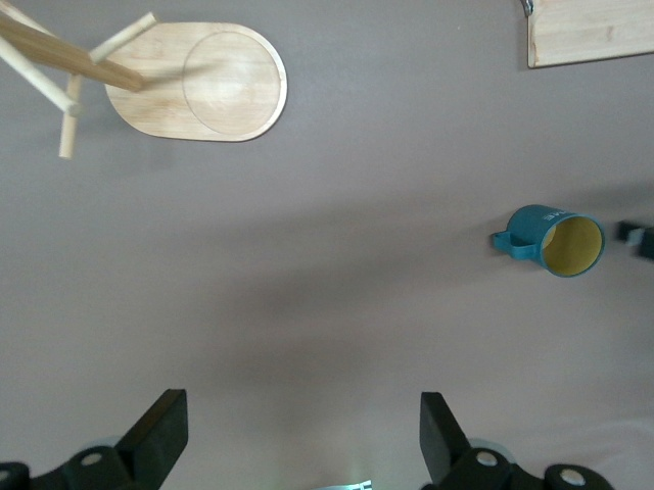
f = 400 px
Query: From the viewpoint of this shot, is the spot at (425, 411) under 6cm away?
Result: no
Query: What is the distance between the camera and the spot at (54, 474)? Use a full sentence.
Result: The camera is separated from the spot at (54, 474) by 10.6cm.
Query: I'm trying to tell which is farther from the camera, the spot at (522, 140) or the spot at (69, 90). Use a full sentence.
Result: Of the spot at (522, 140) and the spot at (69, 90), the one sitting further away is the spot at (522, 140).
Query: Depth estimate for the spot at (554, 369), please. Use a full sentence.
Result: The spot at (554, 369) is at a depth of 63.4cm.
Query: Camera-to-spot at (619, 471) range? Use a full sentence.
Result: As far as I can tell, the spot at (619, 471) is 70.2cm from the camera.
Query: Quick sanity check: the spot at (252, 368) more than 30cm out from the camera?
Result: yes
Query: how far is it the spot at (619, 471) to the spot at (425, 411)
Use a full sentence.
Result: The estimated distance from the spot at (425, 411) to the spot at (619, 471) is 81.5cm.
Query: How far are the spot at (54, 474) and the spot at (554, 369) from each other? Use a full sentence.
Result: The real-world distance between the spot at (54, 474) and the spot at (554, 369) is approximately 69.8cm.
